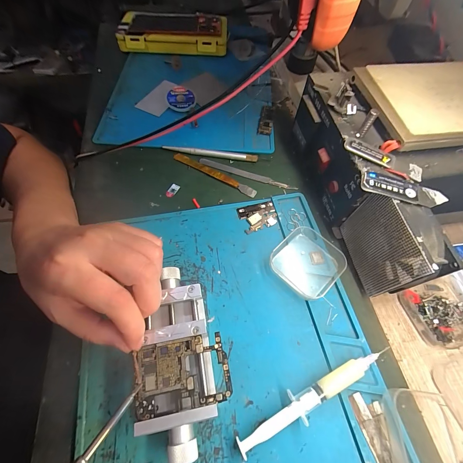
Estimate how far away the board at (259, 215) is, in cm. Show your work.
Opposite edges: (239, 218), (274, 206)
True span ≈ 4.3 cm
Span in pixels = √((274 - 239)² + (218 - 206)²) = 37 px
Focal length ≈ 240 px
Distance = focal length × true span / span in pixels = 240 × 4.3 / 37 = 27.9 cm
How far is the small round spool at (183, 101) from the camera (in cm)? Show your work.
Opposite edges: (166, 99), (195, 99)
True span ≈ 4.4 cm
Span in pixels = 195 - 166 = 29 px
Distance = focal length × true span / span in pixels = 240 × 4.4 / 29 = 36.4 cm
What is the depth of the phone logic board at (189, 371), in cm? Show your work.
Opposite edges: (135, 399), (231, 378)
True span ≈ 7.3 cm
Span in pixels = √((231 - 135)² + (399 - 378)²) = 98 px
Distance = focal length × true span / span in pixels = 240 × 7.3 / 98 = 17.9 cm
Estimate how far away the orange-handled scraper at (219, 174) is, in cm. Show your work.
Opposite edges: (174, 154), (255, 194)
True span ≈ 11.6 cm
Span in pixels = √((255 - 174)² + (194 - 154)²) = 90 px
Distance = focal length × true span / span in pixels = 240 × 11.6 / 90 = 30.9 cm
